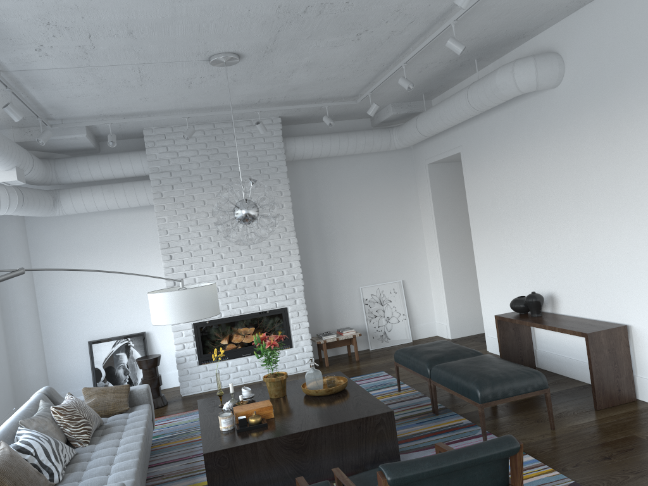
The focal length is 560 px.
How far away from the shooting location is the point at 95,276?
7.02 metres

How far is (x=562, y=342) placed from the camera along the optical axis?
5.42m

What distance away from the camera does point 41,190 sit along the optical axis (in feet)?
20.7

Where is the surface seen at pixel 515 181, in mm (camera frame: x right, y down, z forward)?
(1978, -631, 5799)

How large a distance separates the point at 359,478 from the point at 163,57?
3.36 metres

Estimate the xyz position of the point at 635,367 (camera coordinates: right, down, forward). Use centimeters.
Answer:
(253, 102, 456)

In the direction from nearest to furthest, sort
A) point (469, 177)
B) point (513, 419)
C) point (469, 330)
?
point (513, 419), point (469, 177), point (469, 330)

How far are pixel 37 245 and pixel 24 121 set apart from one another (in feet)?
5.88

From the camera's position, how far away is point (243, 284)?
22.6ft

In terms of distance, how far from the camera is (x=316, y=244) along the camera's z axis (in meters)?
7.73

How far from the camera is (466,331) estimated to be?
782 cm

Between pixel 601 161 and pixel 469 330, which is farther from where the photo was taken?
pixel 469 330

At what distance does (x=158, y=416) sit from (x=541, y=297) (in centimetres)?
411

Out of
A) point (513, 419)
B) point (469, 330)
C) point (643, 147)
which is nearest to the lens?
point (643, 147)

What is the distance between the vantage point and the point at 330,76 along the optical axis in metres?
5.56

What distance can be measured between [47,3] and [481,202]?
4.80 metres

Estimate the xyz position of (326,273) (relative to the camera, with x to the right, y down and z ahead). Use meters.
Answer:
(0.03, 0.42, 7.75)

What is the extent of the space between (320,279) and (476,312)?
224cm

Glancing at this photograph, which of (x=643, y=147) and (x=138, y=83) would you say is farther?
(x=138, y=83)

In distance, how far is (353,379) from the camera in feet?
20.8

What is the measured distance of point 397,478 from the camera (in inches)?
89.2

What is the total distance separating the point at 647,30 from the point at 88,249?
625cm

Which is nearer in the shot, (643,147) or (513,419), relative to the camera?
(643,147)
